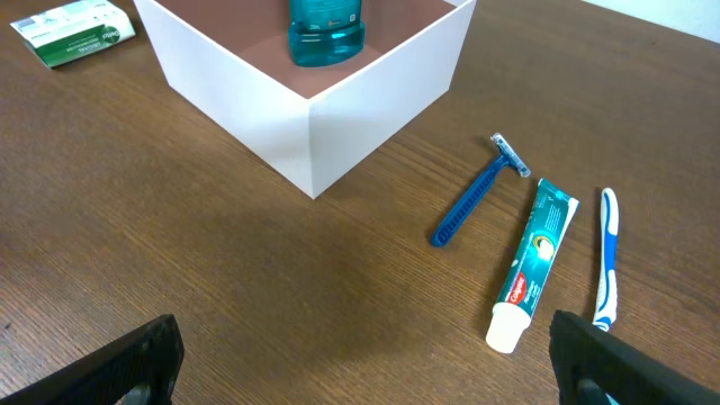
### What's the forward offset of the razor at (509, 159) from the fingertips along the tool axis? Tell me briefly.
221 millimetres more.

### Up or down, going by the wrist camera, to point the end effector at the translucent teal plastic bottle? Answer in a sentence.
Camera frame says up.

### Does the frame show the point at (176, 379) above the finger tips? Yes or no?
No.

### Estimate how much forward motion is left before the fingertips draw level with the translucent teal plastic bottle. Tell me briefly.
Around 308 millimetres forward.

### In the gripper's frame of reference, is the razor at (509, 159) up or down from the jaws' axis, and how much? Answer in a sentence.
Move 24 millimetres down.

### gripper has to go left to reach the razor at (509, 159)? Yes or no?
No.

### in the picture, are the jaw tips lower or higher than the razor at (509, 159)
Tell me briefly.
In the picture, the jaw tips appear lower than the razor at (509, 159).

